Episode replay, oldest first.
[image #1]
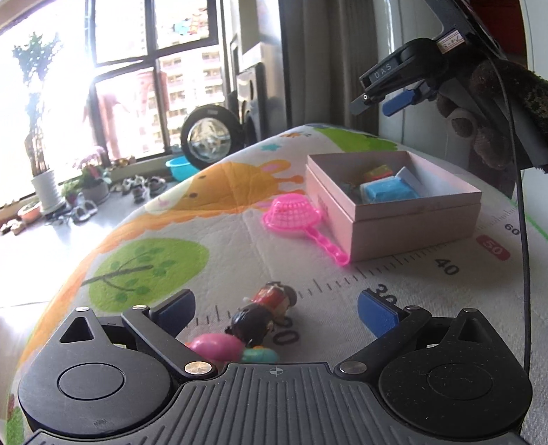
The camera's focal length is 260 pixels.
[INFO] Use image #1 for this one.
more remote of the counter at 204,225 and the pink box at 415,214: The counter
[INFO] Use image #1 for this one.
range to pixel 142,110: 216.2 cm
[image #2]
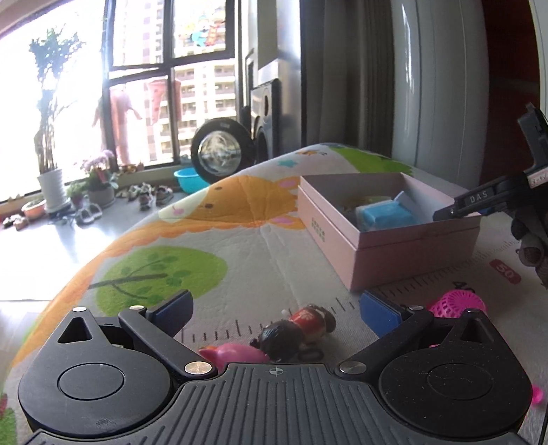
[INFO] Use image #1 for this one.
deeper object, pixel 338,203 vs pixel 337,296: Pixel 338,203
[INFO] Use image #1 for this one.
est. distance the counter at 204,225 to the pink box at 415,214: 27.8 cm
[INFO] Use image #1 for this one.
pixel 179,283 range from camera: 26.4 cm
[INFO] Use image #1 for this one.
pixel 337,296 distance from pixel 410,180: 20.6 cm
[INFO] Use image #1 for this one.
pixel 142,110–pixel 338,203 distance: 255.4 cm
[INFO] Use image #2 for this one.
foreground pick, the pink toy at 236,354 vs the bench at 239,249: The pink toy
